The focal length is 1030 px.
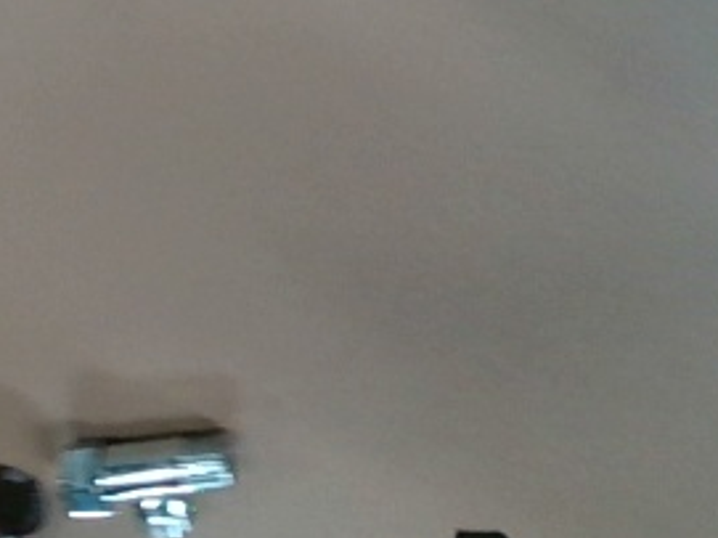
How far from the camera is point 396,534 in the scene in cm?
39.5

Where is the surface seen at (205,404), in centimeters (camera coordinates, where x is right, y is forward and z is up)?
(-5.4, 35.8, -4.7)

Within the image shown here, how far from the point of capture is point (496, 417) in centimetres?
36.3

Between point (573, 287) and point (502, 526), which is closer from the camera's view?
point (573, 287)

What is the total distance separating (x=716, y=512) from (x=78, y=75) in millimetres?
271

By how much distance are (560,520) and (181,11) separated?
23.2 cm

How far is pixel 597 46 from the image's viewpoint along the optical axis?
288mm

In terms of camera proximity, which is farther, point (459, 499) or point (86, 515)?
point (459, 499)

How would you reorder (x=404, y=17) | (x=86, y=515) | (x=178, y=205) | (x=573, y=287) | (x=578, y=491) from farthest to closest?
1. (x=578, y=491)
2. (x=86, y=515)
3. (x=573, y=287)
4. (x=178, y=205)
5. (x=404, y=17)

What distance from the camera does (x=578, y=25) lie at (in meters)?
0.28

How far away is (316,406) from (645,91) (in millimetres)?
149

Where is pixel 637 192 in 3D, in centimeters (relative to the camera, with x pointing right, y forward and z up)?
(8.0, 31.5, 2.3)

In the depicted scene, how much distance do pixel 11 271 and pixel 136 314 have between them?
0.04m

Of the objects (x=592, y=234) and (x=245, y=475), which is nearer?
(x=592, y=234)

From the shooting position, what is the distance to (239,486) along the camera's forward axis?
380 mm

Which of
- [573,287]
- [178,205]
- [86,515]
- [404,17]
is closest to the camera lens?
[404,17]

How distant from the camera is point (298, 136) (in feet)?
0.98

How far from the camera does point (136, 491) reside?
35.3 centimetres

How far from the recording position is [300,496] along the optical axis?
0.38 meters

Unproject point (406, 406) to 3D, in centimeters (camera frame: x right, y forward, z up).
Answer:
(1.5, 36.0, -4.7)

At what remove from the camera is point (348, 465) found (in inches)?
14.76

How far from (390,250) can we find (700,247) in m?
0.09

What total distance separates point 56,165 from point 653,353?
19.9 cm
